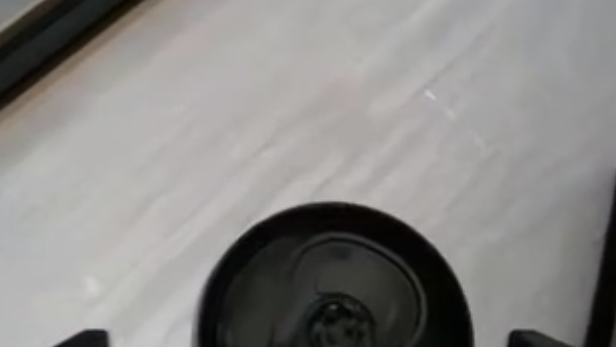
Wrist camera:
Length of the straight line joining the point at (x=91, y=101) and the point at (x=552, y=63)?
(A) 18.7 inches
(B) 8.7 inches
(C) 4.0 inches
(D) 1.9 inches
B

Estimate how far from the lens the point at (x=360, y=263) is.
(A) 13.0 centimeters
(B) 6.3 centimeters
A

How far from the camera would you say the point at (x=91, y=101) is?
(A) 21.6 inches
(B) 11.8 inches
B

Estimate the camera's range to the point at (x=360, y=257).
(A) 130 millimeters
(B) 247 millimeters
A

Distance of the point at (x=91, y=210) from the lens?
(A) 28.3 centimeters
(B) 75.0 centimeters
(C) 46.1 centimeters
A

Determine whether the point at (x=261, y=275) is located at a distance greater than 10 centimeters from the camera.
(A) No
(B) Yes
B

